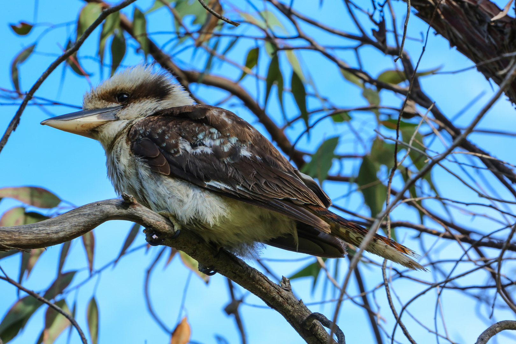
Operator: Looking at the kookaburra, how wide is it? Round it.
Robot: 11 cm.
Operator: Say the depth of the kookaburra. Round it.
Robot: 58 cm.
